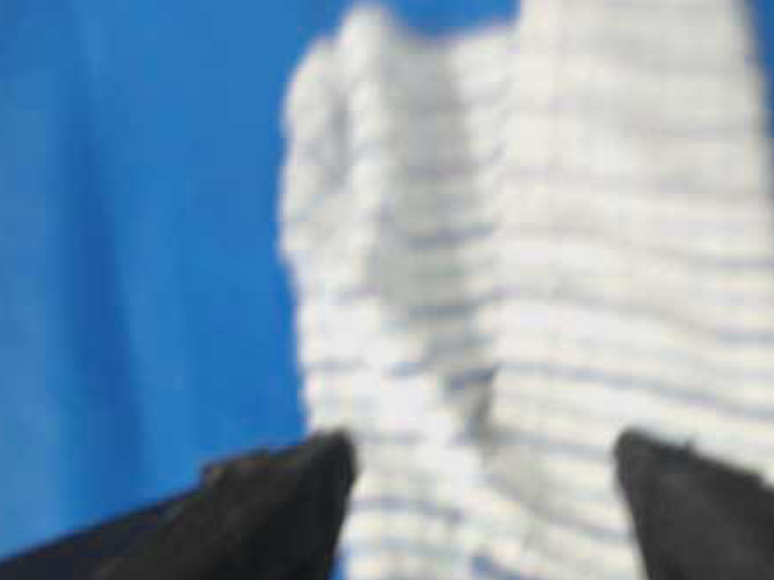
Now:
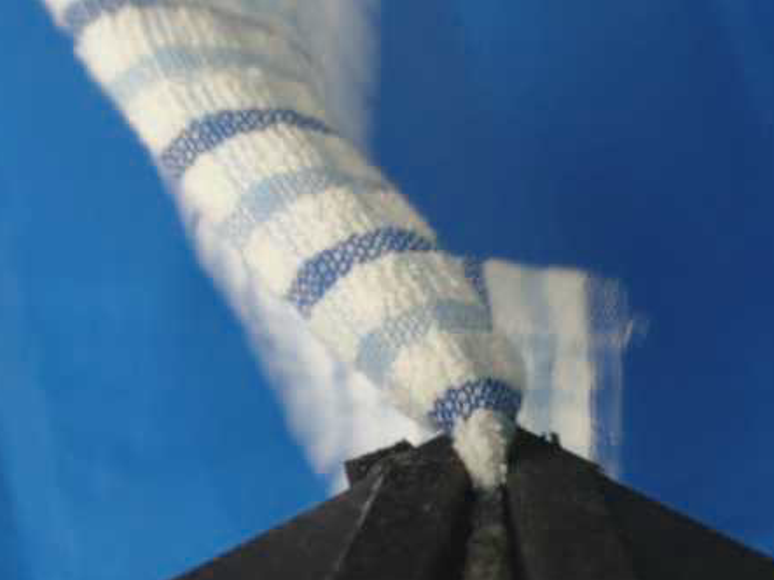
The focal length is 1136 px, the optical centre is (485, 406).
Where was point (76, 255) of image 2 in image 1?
[226, 246]
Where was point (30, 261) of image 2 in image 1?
[184, 247]
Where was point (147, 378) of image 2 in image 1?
[281, 364]
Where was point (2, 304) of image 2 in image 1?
[155, 285]
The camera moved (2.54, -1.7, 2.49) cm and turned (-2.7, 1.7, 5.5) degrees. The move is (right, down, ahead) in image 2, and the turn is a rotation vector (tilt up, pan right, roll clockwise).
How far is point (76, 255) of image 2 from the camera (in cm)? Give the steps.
Match in image 1: (226, 246)
Lens distortion: small
With the camera's turn undone = (226, 246) rotated by (2.7, -1.7, -5.5) degrees = (171, 217)
Shift in x = 171 - 76 = 95 px
Pixels from centre = 171 - 485 = -314 px
Depth = (focal length · move right - pixels from centre · move ahead) / shift = (1136 · 2.54 - (-314) · 2.49) / 95 = (2885.44 - (-781.86)) / 95 = 3667.3 / 95 = 38.6 cm
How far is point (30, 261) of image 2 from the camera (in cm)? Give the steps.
Match in image 1: (184, 247)
Lens distortion: small
With the camera's turn undone = (184, 247) rotated by (2.7, -1.7, -5.5) degrees = (129, 222)
Shift in x = 129 - 30 = 99 px
Pixels from centre = 129 - 485 = -356 px
Depth = (focal length · move right - pixels from centre · move ahead) / shift = (1136 · 2.54 - (-356) · 2.49) / 99 = (2885.44 - (-886.44)) / 99 = 3771.88 / 99 = 38.1 cm
